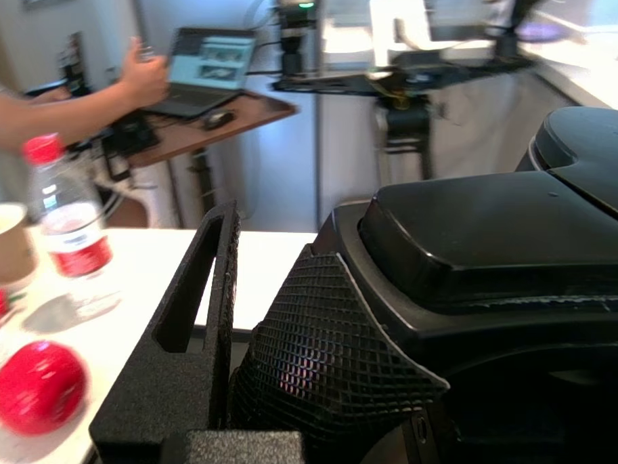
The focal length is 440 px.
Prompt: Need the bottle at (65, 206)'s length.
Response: approximately 8.4 inches

